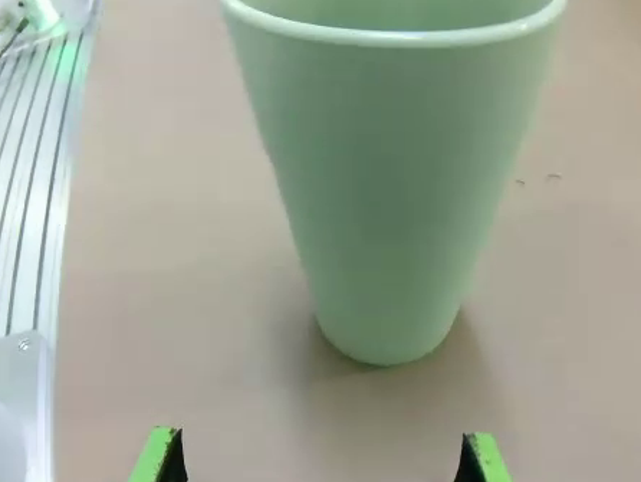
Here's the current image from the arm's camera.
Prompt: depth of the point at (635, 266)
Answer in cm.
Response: approximately 21.2 cm

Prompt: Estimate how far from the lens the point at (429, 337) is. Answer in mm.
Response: approximately 197 mm

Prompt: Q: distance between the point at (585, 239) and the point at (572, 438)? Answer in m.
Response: approximately 0.096 m

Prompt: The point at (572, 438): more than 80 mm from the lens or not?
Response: yes

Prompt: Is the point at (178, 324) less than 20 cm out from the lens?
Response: no

